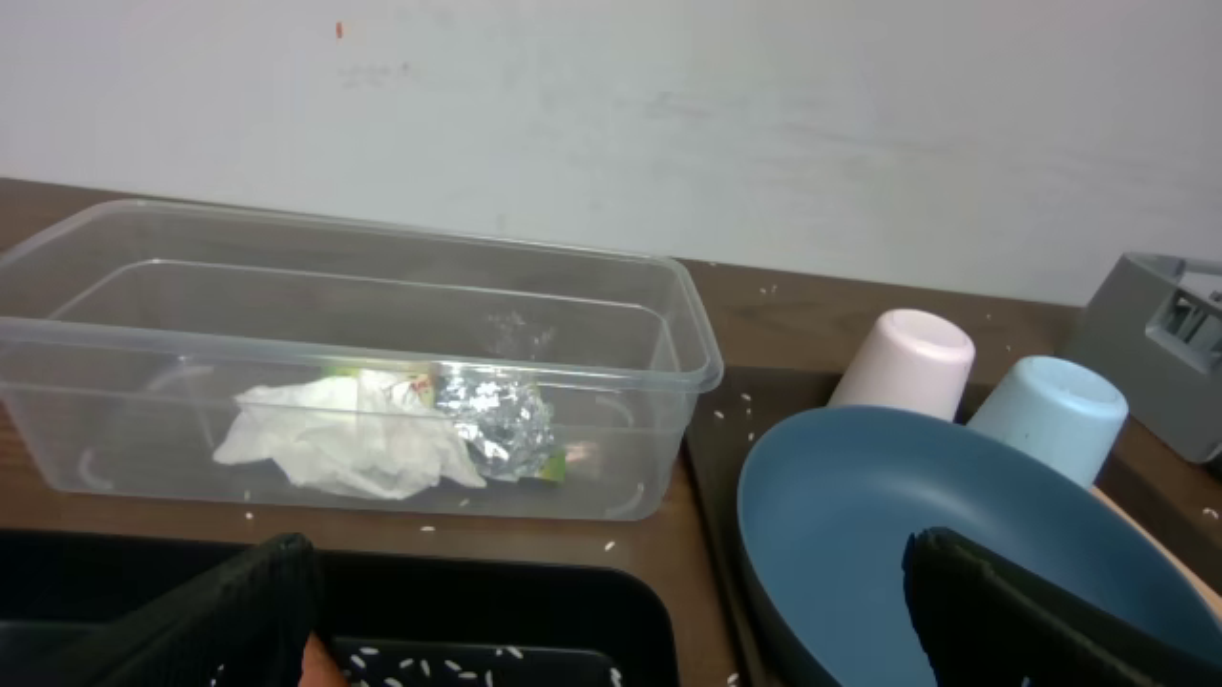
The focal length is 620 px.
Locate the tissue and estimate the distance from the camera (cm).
<337, 439>, 27cm
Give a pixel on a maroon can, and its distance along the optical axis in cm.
I can't see the maroon can here.
